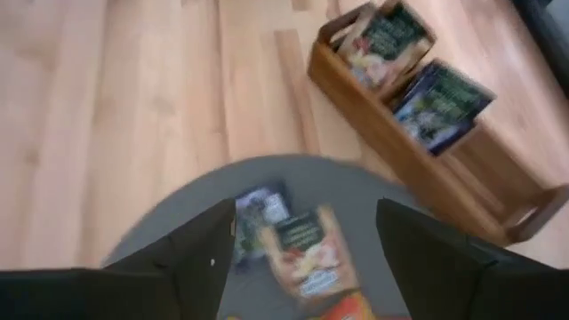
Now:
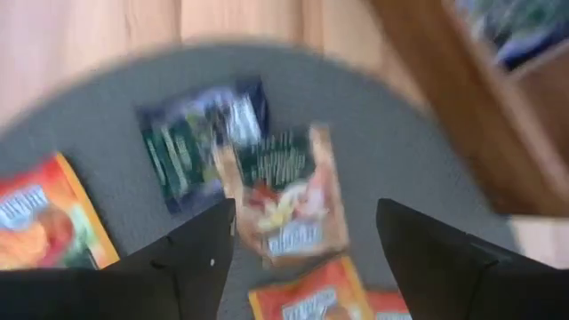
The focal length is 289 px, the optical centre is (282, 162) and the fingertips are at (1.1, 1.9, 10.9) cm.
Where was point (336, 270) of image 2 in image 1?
[351, 302]
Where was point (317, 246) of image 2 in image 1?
[335, 286]
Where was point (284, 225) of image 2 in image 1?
[310, 274]
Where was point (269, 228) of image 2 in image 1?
[300, 277]
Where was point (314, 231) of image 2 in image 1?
[331, 276]
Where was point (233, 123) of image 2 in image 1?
[269, 210]
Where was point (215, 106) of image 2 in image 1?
[256, 201]
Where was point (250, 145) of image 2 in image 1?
[281, 223]
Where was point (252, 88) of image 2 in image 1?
[279, 186]
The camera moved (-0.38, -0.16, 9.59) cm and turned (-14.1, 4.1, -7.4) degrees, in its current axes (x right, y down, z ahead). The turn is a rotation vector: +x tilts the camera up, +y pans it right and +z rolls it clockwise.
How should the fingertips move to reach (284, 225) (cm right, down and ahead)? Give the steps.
In image 1: (310, 274)
Lens distortion: small
Corrected for the turn = (310, 274) rotated by (14.1, -4.1, 7.4) degrees = (279, 199)
Disparity in y = 199 - 225 = -26 px
Pixels from centre = 199 - 162 = 37 px
Depth = (focal length * move down - pixels from centre * move ahead) / disparity = (289 * (-0.16) - 37 * 9.59) / (-26) = (-46.24 - 354.83) / (-26) = -401.07 / (-26) = 15.4 cm
Right of the camera = (x - centre x) * depth / focal length = (284 - 282) * 15.4 / 289 = 0.1 cm
Down from the camera = (y - centre y) * depth / focal length = (225 - 162) * 15.4 / 289 = 3.4 cm
Offset = (right, down, depth) - fingertips = (0.1, 3.4, 15.4) - (1.1, 1.9, 10.9) = (-1.0, 1.5, 4.5) cm
Would the fingertips close on that exact spot? no
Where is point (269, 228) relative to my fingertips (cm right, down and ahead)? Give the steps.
In image 1: (300, 277)
Lens distortion: small
Corrected for the turn = (300, 277) rotated by (14.1, -4.1, 7.4) degrees = (269, 201)
Disparity in y = 201 - 228 = -27 px
Pixels from centre = 201 - 162 = 39 px
Depth = (focal length * move down - pixels from centre * move ahead) / disparity = (289 * (-0.16) - 39 * 9.59) / (-27) = (-46.24 - 374.01) / (-27) = -420.25 / (-27) = 15.6 cm
Right of the camera = (x - centre x) * depth / focal length = (269 - 282) * 15.6 / 289 = -0.7 cm
Down from the camera = (y - centre y) * depth / focal length = (228 - 162) * 15.6 / 289 = 3.6 cm
Offset = (right, down, depth) - fingertips = (-0.7, 3.6, 15.6) - (1.1, 1.9, 10.9) = (-1.8, 1.7, 4.7) cm
Would the fingertips close on that exact spot? no
